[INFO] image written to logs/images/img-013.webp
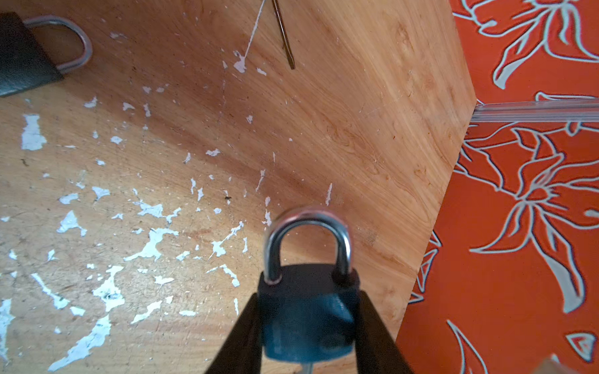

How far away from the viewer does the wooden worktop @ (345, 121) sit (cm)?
Roughly 29.0 centimeters

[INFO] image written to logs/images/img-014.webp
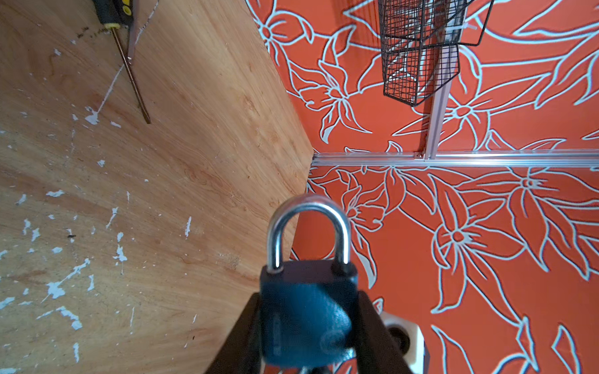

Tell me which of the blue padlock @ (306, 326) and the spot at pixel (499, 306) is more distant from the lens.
The spot at pixel (499, 306)

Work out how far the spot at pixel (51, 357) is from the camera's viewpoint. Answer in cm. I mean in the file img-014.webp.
Roughly 22.6 centimeters

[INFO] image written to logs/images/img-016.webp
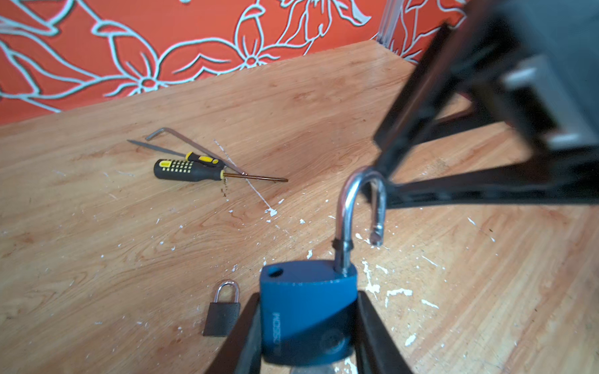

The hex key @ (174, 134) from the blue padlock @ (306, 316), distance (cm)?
Roughly 40.8 centimeters

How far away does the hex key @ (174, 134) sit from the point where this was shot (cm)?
Roughly 39.8 centimeters

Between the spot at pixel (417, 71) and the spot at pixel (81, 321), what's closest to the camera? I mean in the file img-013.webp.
The spot at pixel (81, 321)

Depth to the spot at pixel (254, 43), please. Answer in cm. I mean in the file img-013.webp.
Roughly 20.1 centimeters

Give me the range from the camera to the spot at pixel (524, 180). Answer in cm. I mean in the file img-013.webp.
Roughly 51.3 centimeters

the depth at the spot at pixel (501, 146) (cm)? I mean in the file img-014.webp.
Roughly 62.8 centimeters

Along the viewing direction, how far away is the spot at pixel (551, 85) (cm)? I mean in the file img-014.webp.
Roughly 45.9 centimeters

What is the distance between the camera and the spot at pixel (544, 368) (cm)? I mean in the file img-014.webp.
Roughly 45.2 centimeters

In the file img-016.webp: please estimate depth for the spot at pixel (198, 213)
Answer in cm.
Roughly 31.7 centimeters

